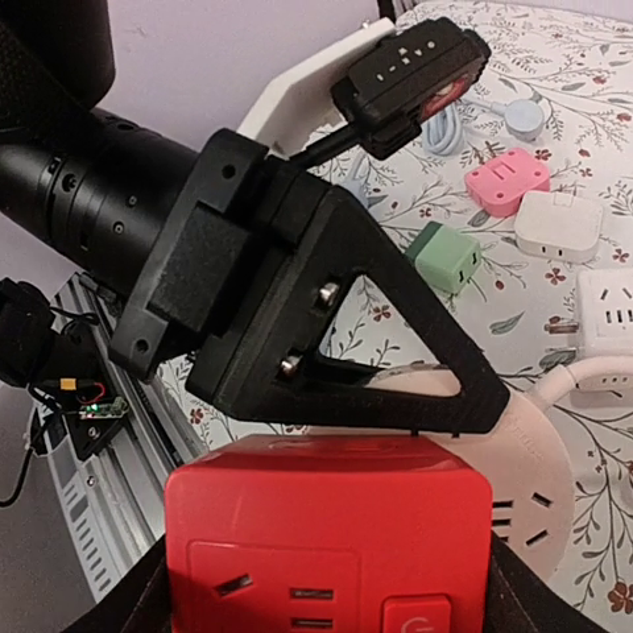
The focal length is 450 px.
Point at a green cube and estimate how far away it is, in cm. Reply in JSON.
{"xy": [443, 256], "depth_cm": 30.9}
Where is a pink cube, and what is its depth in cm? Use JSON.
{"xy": [496, 185], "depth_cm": 33.6}
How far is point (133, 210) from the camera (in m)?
0.124
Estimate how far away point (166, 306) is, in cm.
10.0
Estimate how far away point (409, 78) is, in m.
0.122
